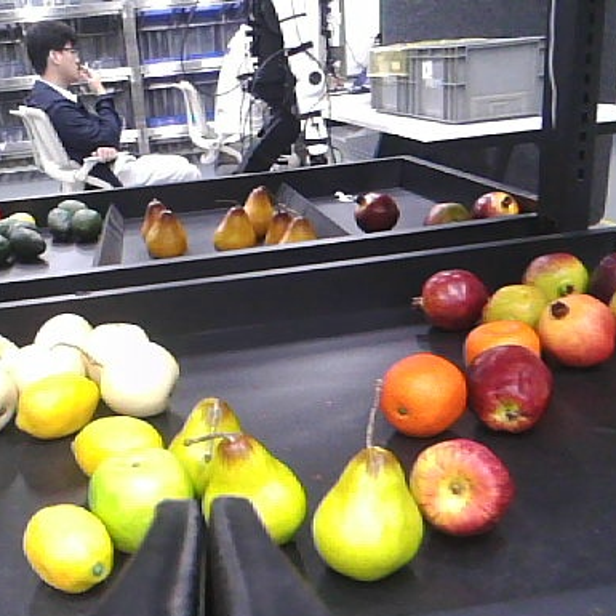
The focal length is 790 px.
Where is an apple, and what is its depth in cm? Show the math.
Position in the image: (463, 487)
Edge pixels: (440, 442), (484, 531)
Apparent size = sqrt((484 - 440)^2 + (531 - 442)^2) = 99 px
Actual size: about 6.7 cm
Distance from the camera = focal length * actual size / apparent size = 790 * 6.7 / 99 = 53.5 cm
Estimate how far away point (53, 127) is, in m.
3.307
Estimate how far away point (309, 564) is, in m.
0.571
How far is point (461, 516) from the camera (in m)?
0.552
